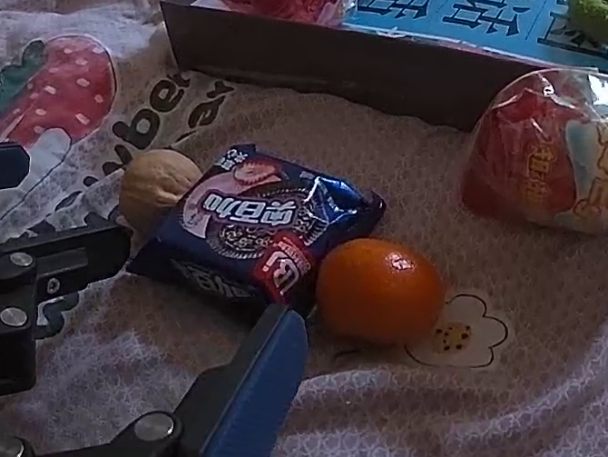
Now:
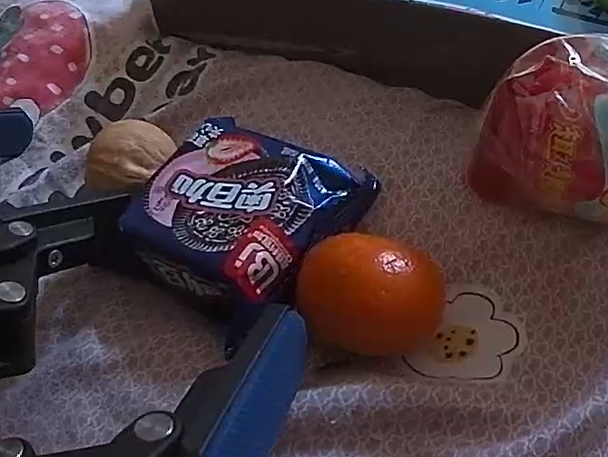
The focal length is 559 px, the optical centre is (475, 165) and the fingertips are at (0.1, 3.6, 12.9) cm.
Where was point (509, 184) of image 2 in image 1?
[496, 200]
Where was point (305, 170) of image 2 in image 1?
[320, 191]
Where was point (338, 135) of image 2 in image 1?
[346, 159]
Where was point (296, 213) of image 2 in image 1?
[313, 227]
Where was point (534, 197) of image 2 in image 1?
[518, 210]
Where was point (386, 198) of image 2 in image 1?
[390, 215]
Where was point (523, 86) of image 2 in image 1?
[505, 114]
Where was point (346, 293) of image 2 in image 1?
[358, 291]
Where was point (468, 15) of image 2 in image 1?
[460, 50]
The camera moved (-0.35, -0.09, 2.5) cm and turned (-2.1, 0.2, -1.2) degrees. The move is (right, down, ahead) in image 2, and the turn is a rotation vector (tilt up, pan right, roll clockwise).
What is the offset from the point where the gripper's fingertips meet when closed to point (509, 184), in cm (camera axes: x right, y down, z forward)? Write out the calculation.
In image 1: (496, 200)
Lens distortion: small
Corrected for the turn = (496, 200) rotated by (2.1, -0.2, 1.2) degrees = (493, 180)
Disparity in x = 493 − 509 = -16 px
Pixels from centre = 493 − 475 = 18 px
Depth = (focal length × move right − pixels from centre × move ahead) ÷ disparity = (559 × (-0.35) − 18 × 2.5) ÷ (-16) = (-195.65 − 45) ÷ (-16) = -240.65 ÷ (-16) = 15.0 cm
Right of the camera = (x − centre x) × depth ÷ focal length = (509 − 475) × 15.0 ÷ 559 = 0.9 cm
Down from the camera = (y − centre y) × depth ÷ focal length = (184 − 165) × 15.0 ÷ 559 = 0.5 cm
From the fingertips = (right, down, depth) − fingertips = (0.9, 0.5, 15.0) − (0.1, 3.6, 12.9) = (0.8, -3.1, 2.1) cm
Is that point where the fingertips would close? no
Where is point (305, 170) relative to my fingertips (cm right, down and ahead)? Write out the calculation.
In image 1: (320, 191)
Lens distortion: small
Corrected for the turn = (320, 191) rotated by (2.1, -0.2, 1.2) degrees = (318, 167)
Disparity in x = 318 − 305 = 13 px
Pixels from centre = 318 − 475 = -157 px
Depth = (focal length × move right − pixels from centre × move ahead) ÷ disparity = (559 × (-0.35) − (-157) × 2.5) ÷ 13 = (-195.65 − (-392.5)) ÷ 13 = 196.85 ÷ 13 = 15.1 cm
Right of the camera = (x − centre x) × depth ÷ focal length = (305 − 475) × 15.1 ÷ 559 = -4.6 cm
Down from the camera = (y − centre y) × depth ÷ focal length = (170 − 165) × 15.1 ÷ 559 = 0.1 cm
From the fingertips = (right, down, depth) − fingertips = (-4.6, 0.1, 15.1) − (0.1, 3.6, 12.9) = (-4.7, -3.5, 2.2) cm
Is that point where the fingertips would close? no
